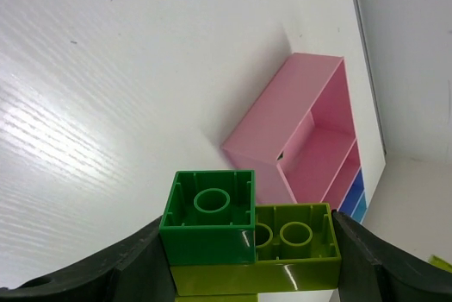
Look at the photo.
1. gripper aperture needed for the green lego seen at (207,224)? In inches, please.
Something like 1.3 in.
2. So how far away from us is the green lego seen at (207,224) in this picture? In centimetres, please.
12.6 cm or so.
